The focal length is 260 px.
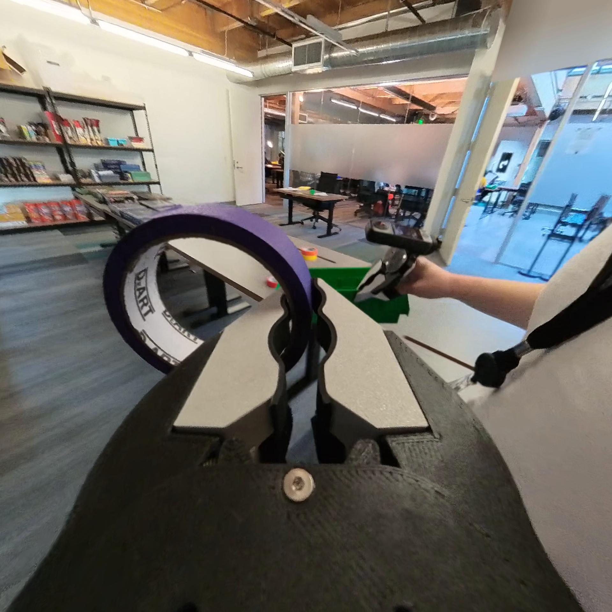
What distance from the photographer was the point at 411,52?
3322 millimetres

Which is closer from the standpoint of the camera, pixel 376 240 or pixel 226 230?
pixel 226 230

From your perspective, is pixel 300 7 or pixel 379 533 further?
pixel 300 7

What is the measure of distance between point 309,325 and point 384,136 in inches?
222.14

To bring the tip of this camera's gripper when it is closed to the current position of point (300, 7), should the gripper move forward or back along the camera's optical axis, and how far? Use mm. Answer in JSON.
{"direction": "forward", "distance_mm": 4291}

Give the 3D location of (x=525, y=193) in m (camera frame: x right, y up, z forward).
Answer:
(3.179, 1.632, 3.719)

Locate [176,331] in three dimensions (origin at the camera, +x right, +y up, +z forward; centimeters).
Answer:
(-7.6, -1.5, 15.0)

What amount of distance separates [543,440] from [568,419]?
38mm

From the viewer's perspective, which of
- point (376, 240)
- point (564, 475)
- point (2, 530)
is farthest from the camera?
point (2, 530)

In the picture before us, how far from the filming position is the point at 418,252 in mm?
449

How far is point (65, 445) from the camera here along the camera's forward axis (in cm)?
123.8

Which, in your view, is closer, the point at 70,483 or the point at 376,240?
the point at 376,240

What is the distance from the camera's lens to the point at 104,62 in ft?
13.480

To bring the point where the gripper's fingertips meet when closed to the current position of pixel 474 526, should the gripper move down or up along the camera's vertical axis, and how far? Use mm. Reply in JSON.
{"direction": "down", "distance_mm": 53}

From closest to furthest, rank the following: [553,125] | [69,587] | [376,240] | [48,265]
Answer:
[69,587], [376,240], [48,265], [553,125]

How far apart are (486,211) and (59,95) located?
6853 millimetres

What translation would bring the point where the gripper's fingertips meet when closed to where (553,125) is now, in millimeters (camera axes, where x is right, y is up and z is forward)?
(3244, 2355, 3216)

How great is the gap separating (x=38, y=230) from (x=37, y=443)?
4351 mm

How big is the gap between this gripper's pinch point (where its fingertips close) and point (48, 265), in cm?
404.2

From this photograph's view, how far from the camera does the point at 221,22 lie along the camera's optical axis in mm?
4743

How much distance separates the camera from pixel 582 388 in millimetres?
250

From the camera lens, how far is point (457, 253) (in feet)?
14.007

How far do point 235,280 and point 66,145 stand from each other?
456.9 centimetres

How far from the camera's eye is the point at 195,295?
8.358ft

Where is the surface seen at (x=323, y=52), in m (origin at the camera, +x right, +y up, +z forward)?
(0.267, 3.826, 3.879)

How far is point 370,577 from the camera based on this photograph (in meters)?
0.040
